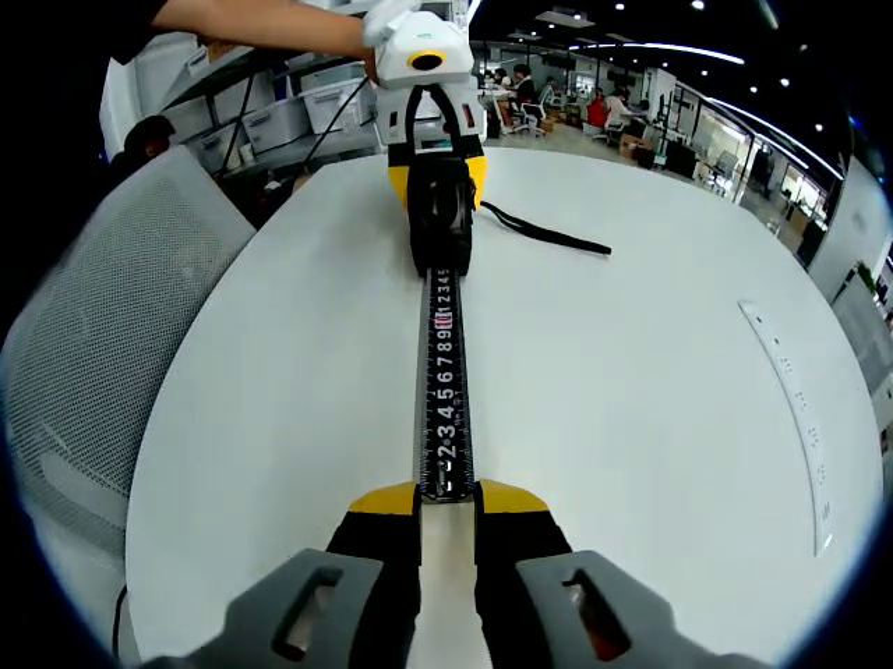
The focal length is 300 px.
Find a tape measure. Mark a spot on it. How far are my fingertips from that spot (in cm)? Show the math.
Where the fingertips would meet: at (460, 479), depth ≈ 12.5 cm
Tape measure: at (444, 449), depth ≈ 12.9 cm
Forward = object depth − fingertip depth = 12.9 − 12.5 = 0.4 cm
Right of the fingertips ≈ -0.7 cm
Down from the fingertips ≈ -1.4 cm
Distance = √(forward² + right² + down²) = √(0.4² + (-0.7)² + (-1.4)²) = 1.6 cm
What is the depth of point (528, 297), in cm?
20.5
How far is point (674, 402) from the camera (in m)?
0.146
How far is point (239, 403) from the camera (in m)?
0.156
